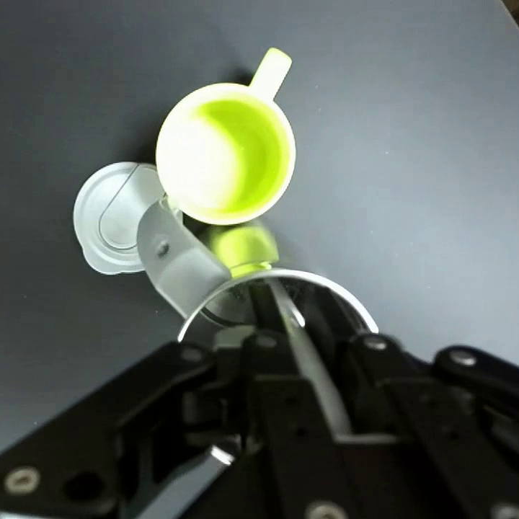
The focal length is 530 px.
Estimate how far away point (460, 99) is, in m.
0.404
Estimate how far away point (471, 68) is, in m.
0.400
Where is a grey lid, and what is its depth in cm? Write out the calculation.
Pixel: (118, 217)
Opposite edges: (99, 272), (128, 161)
Span in the image = sqrt((128 - 99)^2 + (272 - 161)^2) = 115 px
Real span ≈ 9.1 cm
Distance = focal length * real span / span in the image = 530 * 9.1 / 115 = 41.9 cm
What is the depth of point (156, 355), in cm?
12.1
